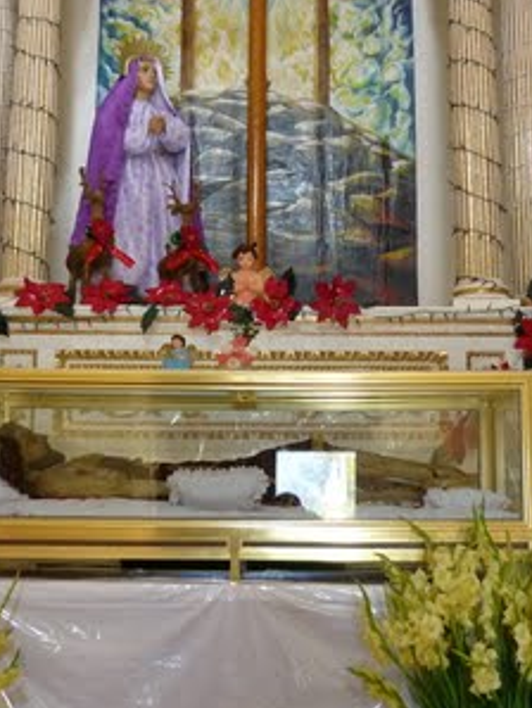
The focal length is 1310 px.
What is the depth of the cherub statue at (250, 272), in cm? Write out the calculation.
Opposite edges: (249, 243), (249, 307)
Actual size ≈ 36.7 cm
Size in the image = 307 - 243 = 64 px
Depth = focal length · actual size / size in the image = 1310 · 36.7 / 64 = 751.2 cm
